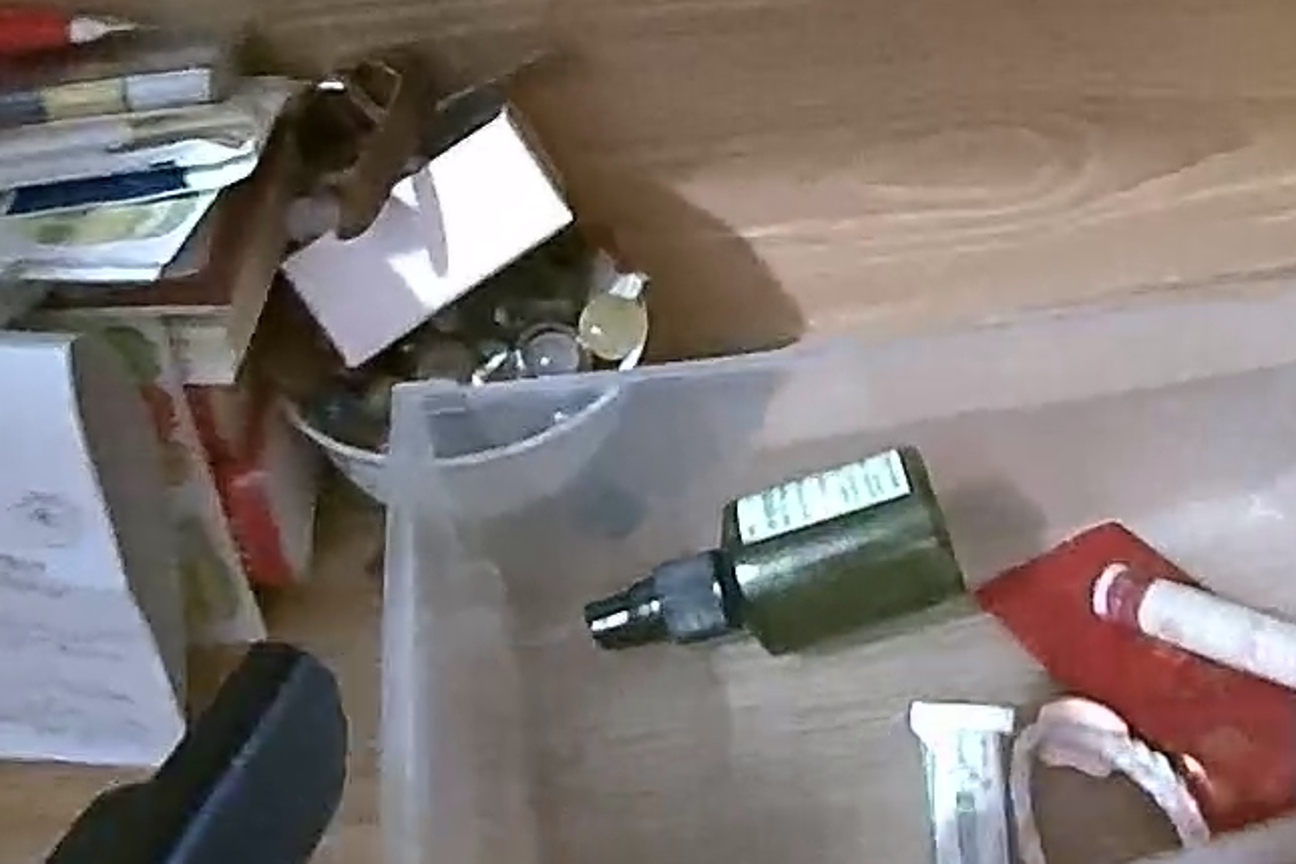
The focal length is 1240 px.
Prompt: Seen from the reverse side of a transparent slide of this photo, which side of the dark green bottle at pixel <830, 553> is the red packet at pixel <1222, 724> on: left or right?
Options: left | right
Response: left

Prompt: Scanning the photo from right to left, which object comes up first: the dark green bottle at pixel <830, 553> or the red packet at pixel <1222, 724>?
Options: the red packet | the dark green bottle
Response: the red packet

